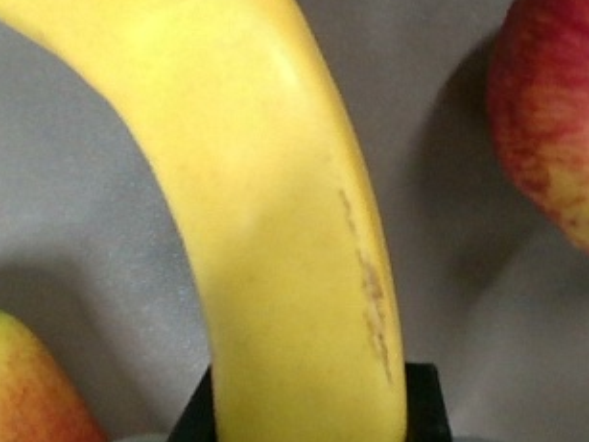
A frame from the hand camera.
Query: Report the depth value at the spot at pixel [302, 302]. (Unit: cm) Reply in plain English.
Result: Relative to the camera, the spot at pixel [302, 302] sits at a depth of 11.7 cm.
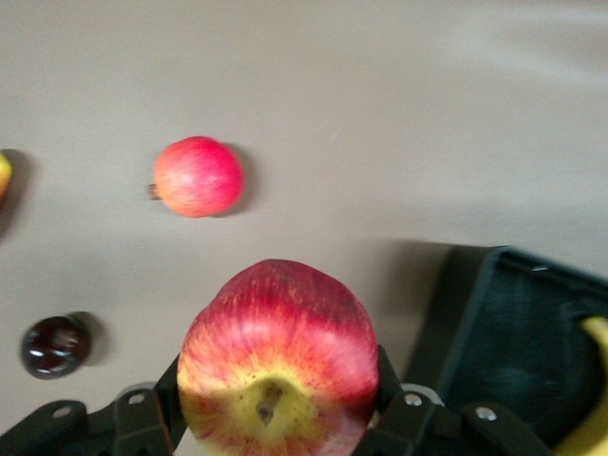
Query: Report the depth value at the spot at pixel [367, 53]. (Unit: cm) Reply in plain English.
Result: Relative to the camera, the spot at pixel [367, 53] sits at a depth of 36.7 cm.
